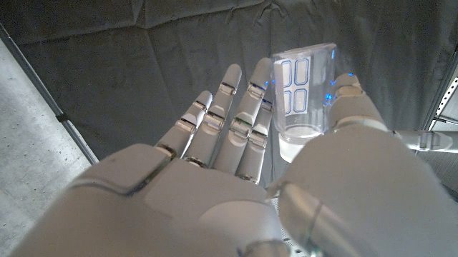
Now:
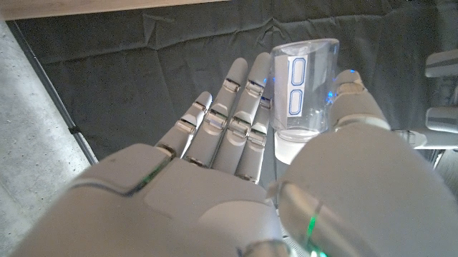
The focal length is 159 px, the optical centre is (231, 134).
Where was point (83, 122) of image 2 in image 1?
[71, 109]
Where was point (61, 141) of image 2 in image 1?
[49, 130]
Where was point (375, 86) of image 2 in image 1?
[372, 68]
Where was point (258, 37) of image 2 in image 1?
[256, 15]
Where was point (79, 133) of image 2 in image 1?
[67, 121]
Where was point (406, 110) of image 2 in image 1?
[400, 92]
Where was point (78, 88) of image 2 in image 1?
[62, 72]
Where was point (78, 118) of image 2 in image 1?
[65, 105]
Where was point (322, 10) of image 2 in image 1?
out of view
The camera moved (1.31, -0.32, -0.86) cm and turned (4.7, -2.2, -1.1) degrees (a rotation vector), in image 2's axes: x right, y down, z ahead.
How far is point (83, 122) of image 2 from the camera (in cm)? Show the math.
In image 1: (71, 109)
Lens distortion: small
Without the rotation = (71, 109) rotated by (-4.7, 2.2, 1.1) degrees = (85, 120)
Shift in x = 85 - 83 = 2 px, too small to triangulate
Depth ≈ 60.5 cm
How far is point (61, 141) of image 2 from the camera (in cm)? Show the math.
In image 1: (49, 130)
Lens distortion: small
Without the rotation = (49, 130) rotated by (-4.7, 2.2, 1.1) degrees = (62, 140)
Shift in x = 62 - 61 = 1 px, too small to triangulate
Depth ≈ 60.4 cm
